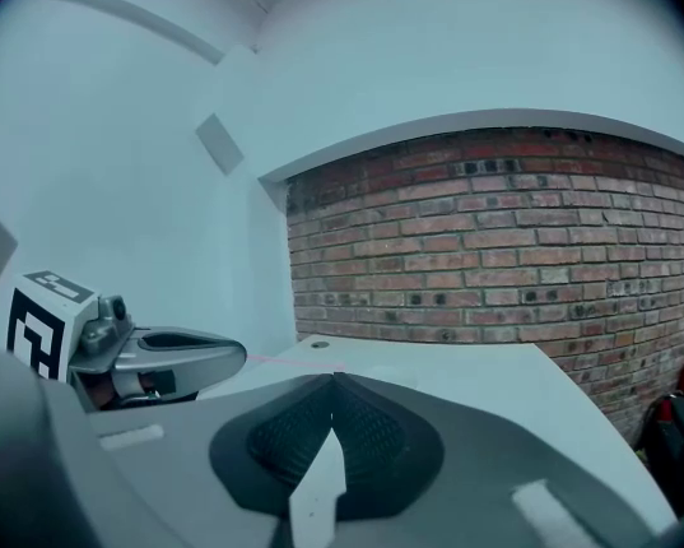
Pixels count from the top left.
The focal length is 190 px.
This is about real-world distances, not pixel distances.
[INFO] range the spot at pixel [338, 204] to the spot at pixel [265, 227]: 30.3 centimeters
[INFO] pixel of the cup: not in the image
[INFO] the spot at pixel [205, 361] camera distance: 11.6 centimeters
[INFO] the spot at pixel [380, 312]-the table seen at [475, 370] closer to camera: the table seen at [475, 370]
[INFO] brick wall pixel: [501, 242]
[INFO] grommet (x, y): [320, 344]
